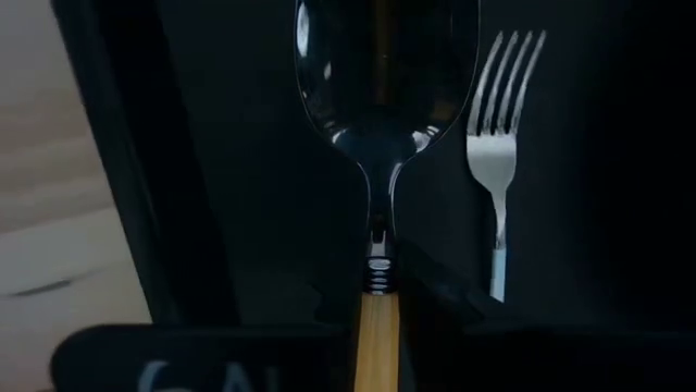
**Question:** Which one is farther, camera-wise: the point at (462,155) or the spoon at (383,75)?
**Answer:** the point at (462,155)

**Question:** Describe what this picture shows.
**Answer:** A shiny metal spoon with a yellowish-tan handle and a smaller silver fork with a pale blue handle are seen against a dark black surface, with light wood at the left edge.

**Question:** Give me the range from the camera to the point at (608,298). Roughly is fine. Write numbers in words.
**Answer:** fifteen centimetres

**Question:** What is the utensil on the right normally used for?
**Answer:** It is a fork, normally used for picking up and eating food.

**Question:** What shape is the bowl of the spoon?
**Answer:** A rounded oval

